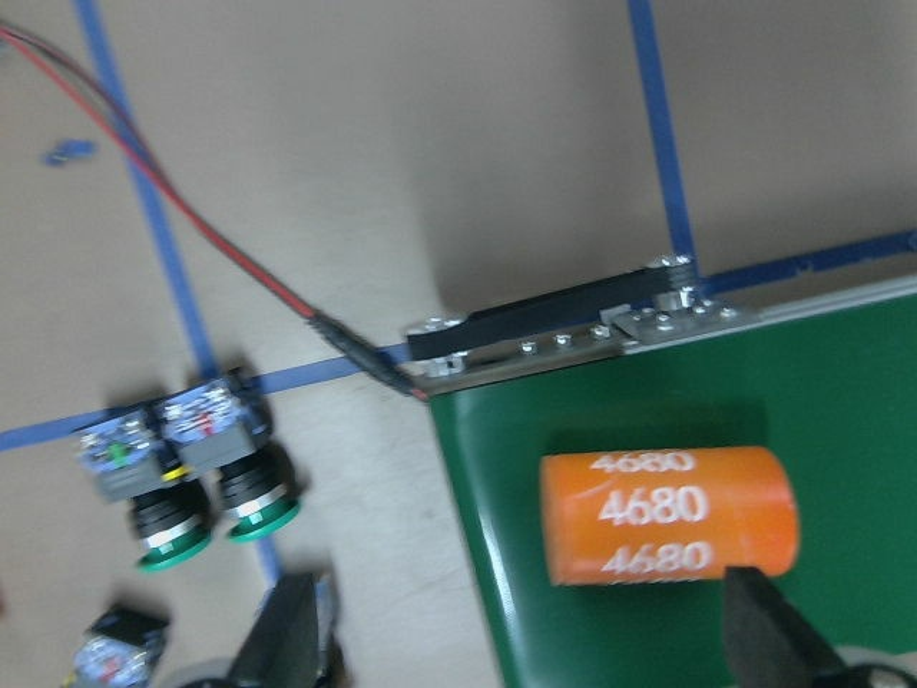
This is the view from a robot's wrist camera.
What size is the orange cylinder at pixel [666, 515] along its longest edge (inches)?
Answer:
Approx. 3.5 in.
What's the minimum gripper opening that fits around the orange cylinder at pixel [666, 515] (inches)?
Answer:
Approx. 1.8 in.
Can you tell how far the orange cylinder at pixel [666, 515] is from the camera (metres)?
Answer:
Approx. 0.235 m.
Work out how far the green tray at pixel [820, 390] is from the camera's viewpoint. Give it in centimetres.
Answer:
Approx. 25.5 cm.
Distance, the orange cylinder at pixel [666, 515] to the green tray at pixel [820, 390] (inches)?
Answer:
Approx. 3.2 in.
